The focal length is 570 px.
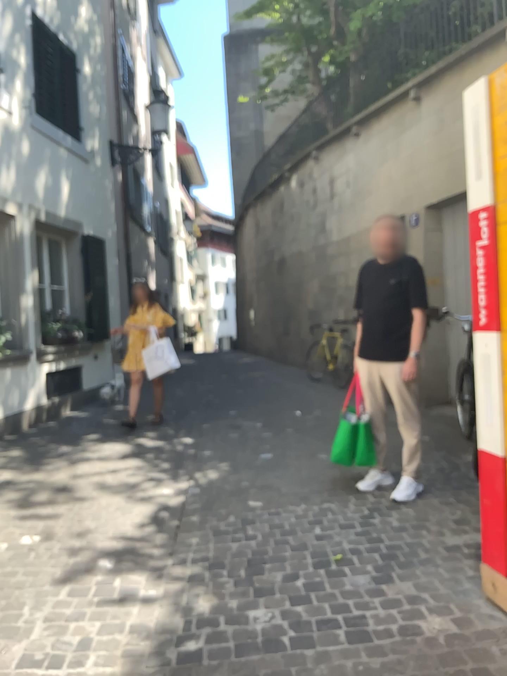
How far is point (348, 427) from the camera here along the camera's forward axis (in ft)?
13.6

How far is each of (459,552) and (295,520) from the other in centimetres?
98

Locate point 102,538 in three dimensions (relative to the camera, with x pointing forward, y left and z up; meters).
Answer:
(3.36, 0.89, -1.19)

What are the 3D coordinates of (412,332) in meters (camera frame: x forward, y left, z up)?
(3.75, -1.03, 0.02)

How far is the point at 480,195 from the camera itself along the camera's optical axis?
2.26m

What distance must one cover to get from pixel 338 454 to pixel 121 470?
6.22 feet

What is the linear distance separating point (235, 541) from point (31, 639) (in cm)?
120

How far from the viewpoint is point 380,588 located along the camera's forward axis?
2592mm

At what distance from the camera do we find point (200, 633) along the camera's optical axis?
2.34 meters

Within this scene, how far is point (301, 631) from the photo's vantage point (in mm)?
2305

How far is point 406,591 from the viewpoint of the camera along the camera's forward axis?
8.36 ft

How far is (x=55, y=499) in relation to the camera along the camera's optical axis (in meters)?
4.08

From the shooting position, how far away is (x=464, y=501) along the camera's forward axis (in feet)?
11.8

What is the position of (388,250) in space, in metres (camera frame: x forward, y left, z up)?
(3.79, -0.88, 0.56)

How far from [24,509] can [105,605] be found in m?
1.54

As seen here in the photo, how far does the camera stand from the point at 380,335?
12.3 ft

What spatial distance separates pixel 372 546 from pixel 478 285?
1.52m
